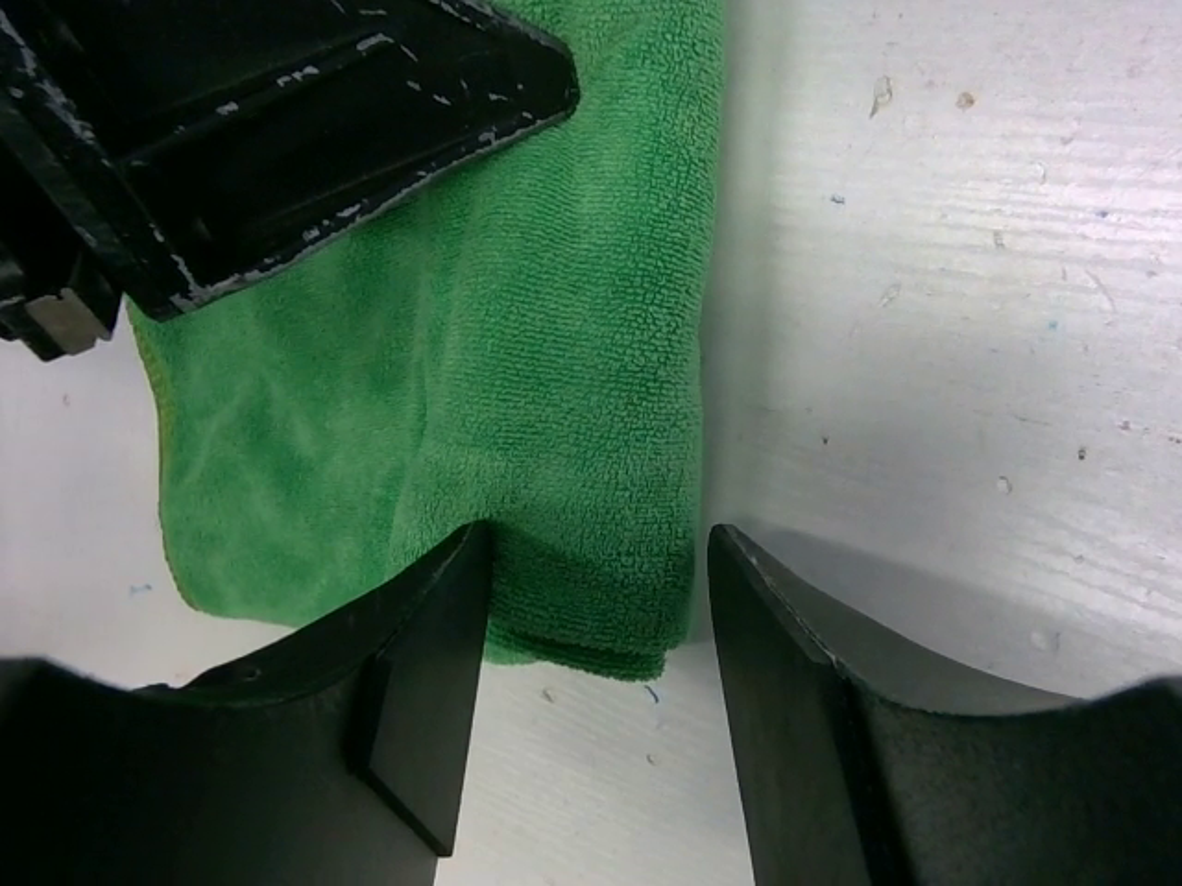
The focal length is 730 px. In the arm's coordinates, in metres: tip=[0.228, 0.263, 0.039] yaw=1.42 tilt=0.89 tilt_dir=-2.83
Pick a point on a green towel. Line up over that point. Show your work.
Green towel: at (482, 355)
Going straight down, the gripper lands at: (599, 541)
Gap right in the picture ≈ -0.022 m
Gap up in the picture ≈ 0.038 m
Picture right, in the arm's axes = (cos(yaw), sin(yaw)) = (cos(1.42), sin(1.42)) = (0.150, 0.989)
Picture up, in the arm's axes = (-sin(yaw), cos(yaw)) = (-0.989, 0.150)
Move = gap right × picture right + gap up × picture up = -0.022 × (0.150, 0.989) + 0.038 × (-0.989, 0.150) = (-0.041, -0.016) m
New position = tip + move = (0.228, 0.263) + (-0.041, -0.016) = (0.187, 0.247) m
Length of the move = √((-0.041)² + (-0.016)²) = 0.044 m
Lined up before the move (within 0.02 m)? 0.044 ≥ 0.02, so no
